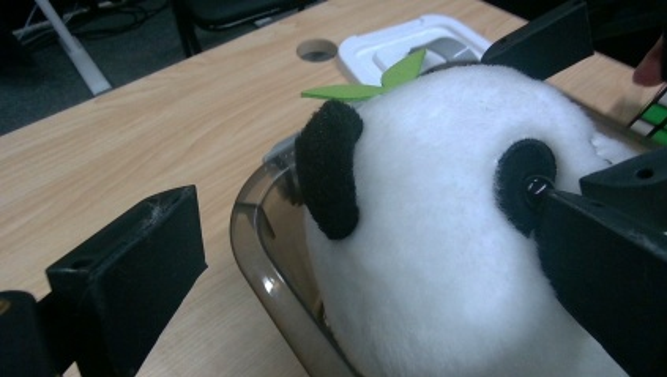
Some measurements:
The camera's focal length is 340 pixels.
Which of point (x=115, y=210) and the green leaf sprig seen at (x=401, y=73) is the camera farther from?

point (x=115, y=210)

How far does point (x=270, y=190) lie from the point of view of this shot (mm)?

130

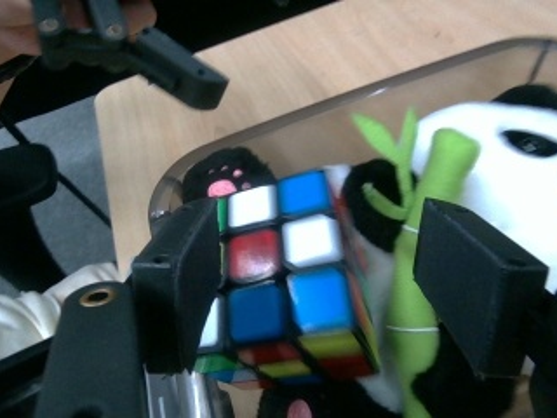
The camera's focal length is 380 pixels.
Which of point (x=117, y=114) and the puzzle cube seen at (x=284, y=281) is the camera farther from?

point (x=117, y=114)

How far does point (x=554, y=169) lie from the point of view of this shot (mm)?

158

